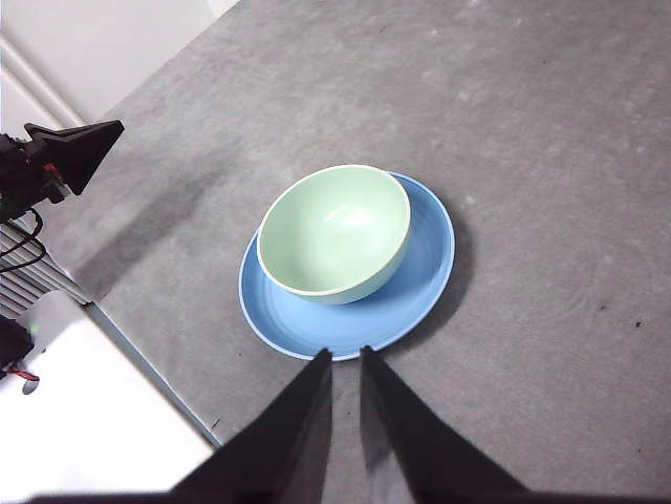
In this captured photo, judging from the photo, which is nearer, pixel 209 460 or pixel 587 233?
pixel 209 460

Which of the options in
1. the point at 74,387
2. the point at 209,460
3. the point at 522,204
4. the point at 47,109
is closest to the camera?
the point at 209,460

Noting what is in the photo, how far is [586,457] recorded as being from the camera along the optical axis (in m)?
0.296

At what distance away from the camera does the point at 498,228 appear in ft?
1.334

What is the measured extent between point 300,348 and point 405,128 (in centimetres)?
26.7

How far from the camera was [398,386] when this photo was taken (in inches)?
3.87

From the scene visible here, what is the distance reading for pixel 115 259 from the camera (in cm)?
53.7

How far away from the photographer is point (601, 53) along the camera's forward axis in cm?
48.6

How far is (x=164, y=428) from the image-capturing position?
399mm

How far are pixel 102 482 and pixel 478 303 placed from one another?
1.108 ft

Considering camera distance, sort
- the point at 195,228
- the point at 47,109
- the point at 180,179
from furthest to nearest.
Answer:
the point at 47,109, the point at 180,179, the point at 195,228

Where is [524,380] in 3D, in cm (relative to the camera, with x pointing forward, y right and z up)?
(33.1, 12.6, -9.1)

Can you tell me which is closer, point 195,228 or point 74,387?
point 74,387

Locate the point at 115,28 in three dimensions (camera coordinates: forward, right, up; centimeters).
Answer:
(126.5, -60.7, 59.1)

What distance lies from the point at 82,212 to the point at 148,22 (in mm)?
927

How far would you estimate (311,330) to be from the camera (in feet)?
1.317

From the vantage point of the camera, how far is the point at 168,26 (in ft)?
4.406

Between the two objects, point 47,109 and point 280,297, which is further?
point 47,109

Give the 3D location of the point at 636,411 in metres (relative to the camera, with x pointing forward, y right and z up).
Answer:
(0.301, 0.186, -0.102)

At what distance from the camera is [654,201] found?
37.7 cm

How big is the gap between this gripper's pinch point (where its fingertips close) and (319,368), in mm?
17

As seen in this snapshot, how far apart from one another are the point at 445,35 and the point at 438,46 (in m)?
0.023

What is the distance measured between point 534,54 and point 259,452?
549 mm

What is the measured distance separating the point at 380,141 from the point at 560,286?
0.246 metres

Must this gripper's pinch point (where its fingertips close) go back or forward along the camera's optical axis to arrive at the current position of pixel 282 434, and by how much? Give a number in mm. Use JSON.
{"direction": "back", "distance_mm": 42}

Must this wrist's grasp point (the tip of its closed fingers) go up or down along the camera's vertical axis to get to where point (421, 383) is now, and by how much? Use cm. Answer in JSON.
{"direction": "down", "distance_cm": 6.9}

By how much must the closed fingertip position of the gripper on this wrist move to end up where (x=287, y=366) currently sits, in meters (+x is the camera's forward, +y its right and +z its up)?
(0.274, -0.048, -0.068)
